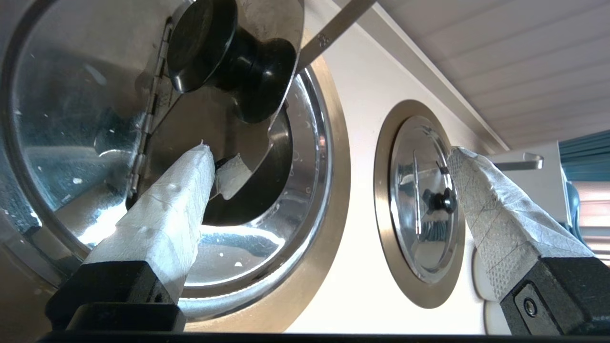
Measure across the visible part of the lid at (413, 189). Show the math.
True size ≈ 28.8 cm
Edges: (397, 105), (437, 306)
Size in pixels = √((437 − 397)² + (306 − 105)²) = 205 px
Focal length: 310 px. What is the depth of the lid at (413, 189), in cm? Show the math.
Distance = focal length × true size / size in pixels = 310 × 28.8 / 205 = 43.6 cm
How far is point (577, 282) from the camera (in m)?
0.075
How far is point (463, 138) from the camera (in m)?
0.618
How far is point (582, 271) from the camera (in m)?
0.078
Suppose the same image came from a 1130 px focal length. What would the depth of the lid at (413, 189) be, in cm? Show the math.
Distance = focal length × true size / size in pixels = 1130 × 28.8 / 205 = 158.8 cm
